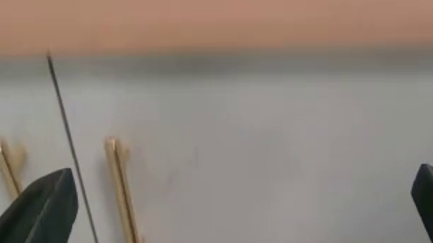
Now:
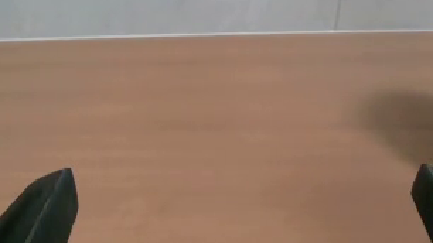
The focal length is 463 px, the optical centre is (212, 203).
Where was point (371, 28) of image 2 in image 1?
out of view
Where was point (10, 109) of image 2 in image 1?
out of view
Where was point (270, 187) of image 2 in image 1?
out of view
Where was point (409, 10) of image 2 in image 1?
out of view
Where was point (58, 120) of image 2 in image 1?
out of view
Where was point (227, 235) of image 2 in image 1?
out of view
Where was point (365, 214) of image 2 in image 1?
out of view
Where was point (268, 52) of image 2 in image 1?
out of view
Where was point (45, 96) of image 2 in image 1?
out of view
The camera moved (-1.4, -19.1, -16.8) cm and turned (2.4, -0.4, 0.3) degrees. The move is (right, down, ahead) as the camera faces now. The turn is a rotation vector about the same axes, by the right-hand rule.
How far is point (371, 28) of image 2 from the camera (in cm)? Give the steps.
Match in image 1: out of view, so can't triangulate
Estimated depth: about 87.8 cm
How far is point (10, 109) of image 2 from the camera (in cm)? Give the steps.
Match in image 1: out of view, so can't triangulate
Estimated depth: about 66.4 cm
